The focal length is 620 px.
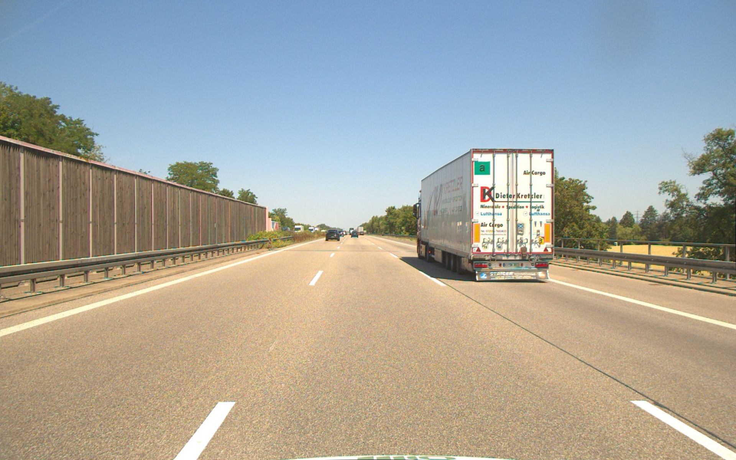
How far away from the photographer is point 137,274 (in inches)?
762

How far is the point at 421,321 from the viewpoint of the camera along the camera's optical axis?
1050 cm

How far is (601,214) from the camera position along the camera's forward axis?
55.4 meters

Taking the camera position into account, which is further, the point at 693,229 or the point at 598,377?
the point at 693,229

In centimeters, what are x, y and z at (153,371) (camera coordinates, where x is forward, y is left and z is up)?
(683, 243, -153)

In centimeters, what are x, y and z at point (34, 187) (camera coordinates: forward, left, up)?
(1561, 856, 93)

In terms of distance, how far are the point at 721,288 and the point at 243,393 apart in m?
14.2

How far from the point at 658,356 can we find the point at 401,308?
18.4 ft

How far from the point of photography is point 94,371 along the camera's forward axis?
672 centimetres

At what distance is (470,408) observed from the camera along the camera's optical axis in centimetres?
536

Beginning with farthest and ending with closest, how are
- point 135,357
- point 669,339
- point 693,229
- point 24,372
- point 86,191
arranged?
point 693,229 → point 86,191 → point 669,339 → point 135,357 → point 24,372

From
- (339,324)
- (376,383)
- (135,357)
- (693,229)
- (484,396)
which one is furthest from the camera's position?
(693,229)

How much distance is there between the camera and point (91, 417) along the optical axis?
5130 mm

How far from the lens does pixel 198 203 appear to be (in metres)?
32.4

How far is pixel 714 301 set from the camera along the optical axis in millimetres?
13918

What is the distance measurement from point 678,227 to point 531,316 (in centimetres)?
5609

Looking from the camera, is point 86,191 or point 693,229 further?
point 693,229

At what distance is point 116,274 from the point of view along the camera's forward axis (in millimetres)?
19075

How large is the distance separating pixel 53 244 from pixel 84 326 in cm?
789

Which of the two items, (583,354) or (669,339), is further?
(669,339)

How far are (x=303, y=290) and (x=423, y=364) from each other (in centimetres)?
903

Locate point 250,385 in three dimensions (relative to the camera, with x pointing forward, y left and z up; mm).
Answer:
(6159, 1224, -1513)

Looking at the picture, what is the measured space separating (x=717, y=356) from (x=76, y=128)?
7097 cm
